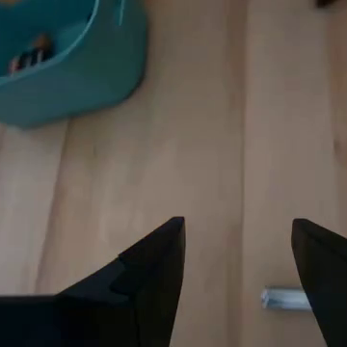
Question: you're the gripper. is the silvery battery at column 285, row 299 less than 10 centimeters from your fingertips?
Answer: yes

